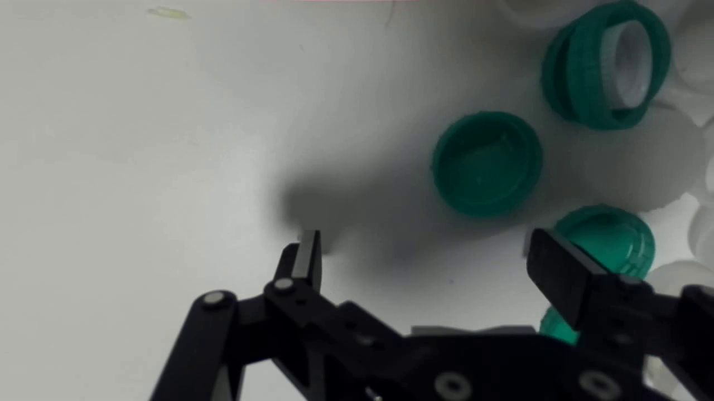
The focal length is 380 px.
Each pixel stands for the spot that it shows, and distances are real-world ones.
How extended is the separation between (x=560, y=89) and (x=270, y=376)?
17.6cm

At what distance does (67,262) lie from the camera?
169 millimetres

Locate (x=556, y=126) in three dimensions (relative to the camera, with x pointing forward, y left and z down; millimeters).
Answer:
(148, -80, -29)

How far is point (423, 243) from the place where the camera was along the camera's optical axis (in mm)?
164

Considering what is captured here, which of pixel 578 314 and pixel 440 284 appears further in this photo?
pixel 440 284

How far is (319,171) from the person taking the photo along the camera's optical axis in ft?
0.510

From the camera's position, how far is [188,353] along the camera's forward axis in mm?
87

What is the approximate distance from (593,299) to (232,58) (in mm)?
144

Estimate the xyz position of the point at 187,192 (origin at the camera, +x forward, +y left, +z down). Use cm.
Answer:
(15.9, 6.8, -0.3)

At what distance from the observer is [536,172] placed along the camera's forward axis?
0.146 m

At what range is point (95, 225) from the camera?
164mm

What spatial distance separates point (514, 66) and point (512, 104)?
14mm

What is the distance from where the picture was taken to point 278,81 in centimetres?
14.5

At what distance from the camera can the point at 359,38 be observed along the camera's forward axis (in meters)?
0.140

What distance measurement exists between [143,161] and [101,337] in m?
0.092

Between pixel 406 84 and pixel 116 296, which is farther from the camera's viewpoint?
pixel 116 296

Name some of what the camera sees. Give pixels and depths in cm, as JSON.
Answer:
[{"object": "upturned green cap", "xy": [487, 164], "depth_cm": 15.2}]

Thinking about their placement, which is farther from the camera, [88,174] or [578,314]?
[88,174]
